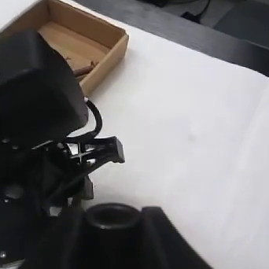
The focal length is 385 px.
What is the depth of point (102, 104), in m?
0.529
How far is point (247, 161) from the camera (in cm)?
48.3
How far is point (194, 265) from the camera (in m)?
0.083
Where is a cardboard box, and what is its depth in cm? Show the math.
Location: (114, 50)
Edges: (23, 12), (114, 68)
Size in the image = √((114 − 23)² + (68 − 12)²) = 107 px
Actual size ≈ 16.0 cm
Depth = focal length × actual size ÷ size in the image = 385 × 16.0 ÷ 107 = 57.6 cm
